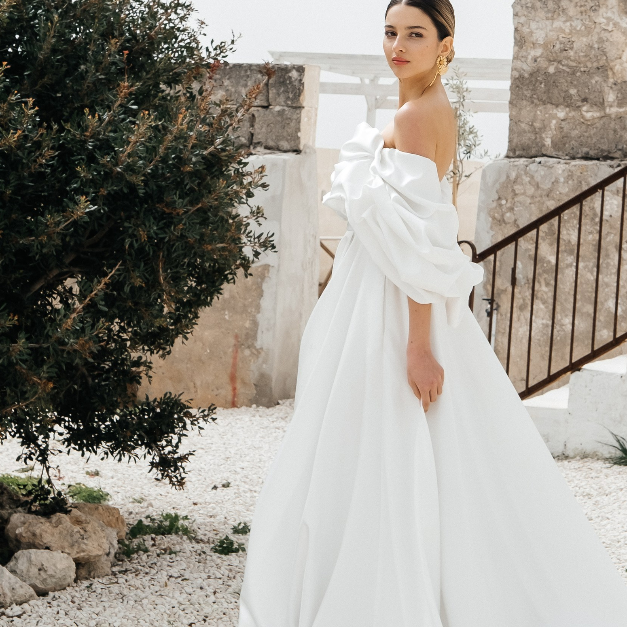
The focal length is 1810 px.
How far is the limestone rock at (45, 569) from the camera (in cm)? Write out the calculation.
Opposite edges: (6, 569), (75, 572)
Physical span ≈ 21.6 cm
Apparent span = sqrt((75 - 6)^2 + (572 - 569)^2) = 69 px
Distance = focal length * physical span / apparent span = 1810 * 21.6 / 69 = 566.6 cm
